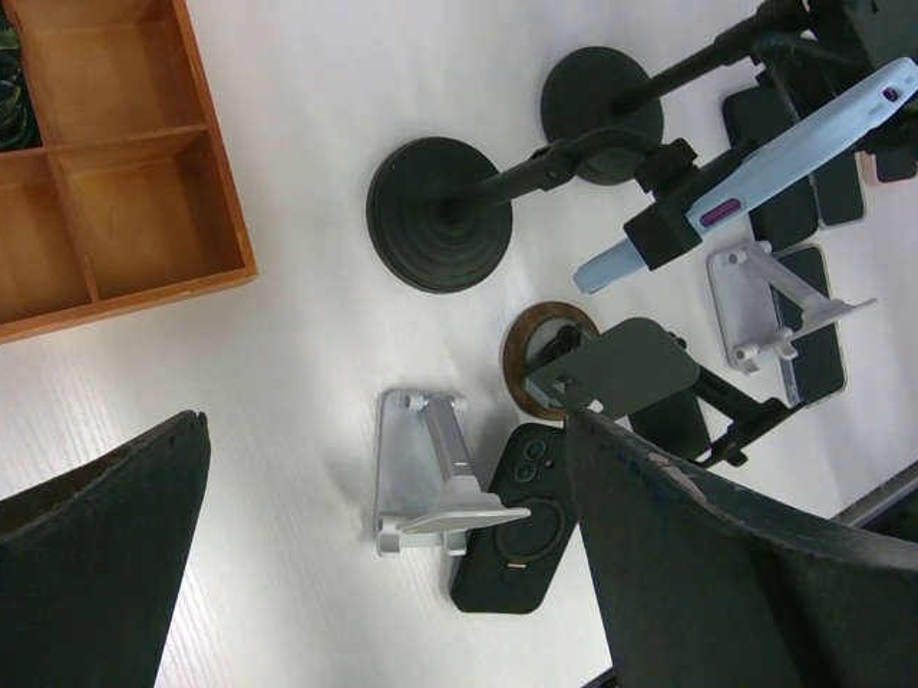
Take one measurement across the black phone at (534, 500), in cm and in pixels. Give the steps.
True size ~ 14.6 cm
Opposite edges: (488, 612), (563, 430)
Size in pixels = sqrt((563 - 488)**2 + (612 - 430)**2) = 197 px
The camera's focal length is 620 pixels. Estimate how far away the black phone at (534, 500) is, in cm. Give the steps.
Distance from the camera = focal length * true size / size in pixels = 620 * 14.6 / 197 = 45.9 cm
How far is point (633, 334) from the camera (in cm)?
38.7
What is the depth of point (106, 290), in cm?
36.8
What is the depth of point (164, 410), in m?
0.383
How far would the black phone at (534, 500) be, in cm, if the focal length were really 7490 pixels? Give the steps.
Distance from the camera = focal length * true size / size in pixels = 7490 * 14.6 / 197 = 555.1 cm
